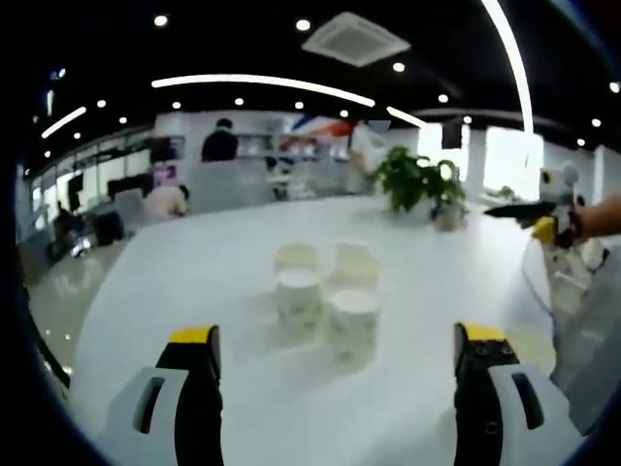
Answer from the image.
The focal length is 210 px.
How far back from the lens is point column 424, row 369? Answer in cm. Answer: About 19.1 cm from the camera.
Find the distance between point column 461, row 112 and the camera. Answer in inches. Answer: The camera is 130.5 in from point column 461, row 112.
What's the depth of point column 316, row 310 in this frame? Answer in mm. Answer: Close to 233 mm.
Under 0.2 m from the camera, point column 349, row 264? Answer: No.
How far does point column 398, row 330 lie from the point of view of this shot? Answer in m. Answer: Looks like 0.259 m.
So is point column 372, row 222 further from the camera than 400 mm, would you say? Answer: Yes.
